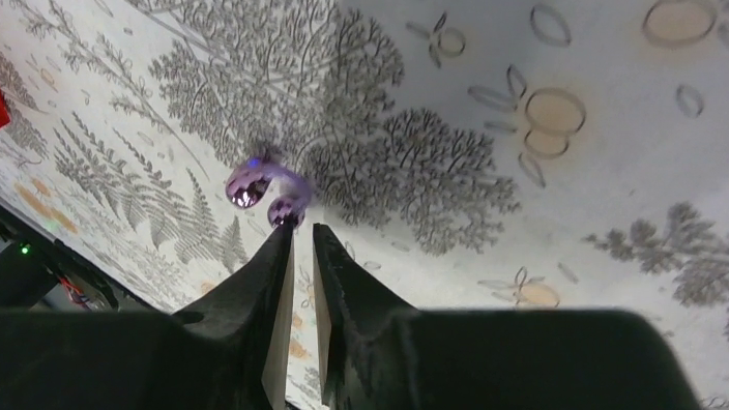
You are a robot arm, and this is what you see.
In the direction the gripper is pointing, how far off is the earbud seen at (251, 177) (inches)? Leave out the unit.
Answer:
0.6
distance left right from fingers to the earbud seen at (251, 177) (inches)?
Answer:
0.7 to the left
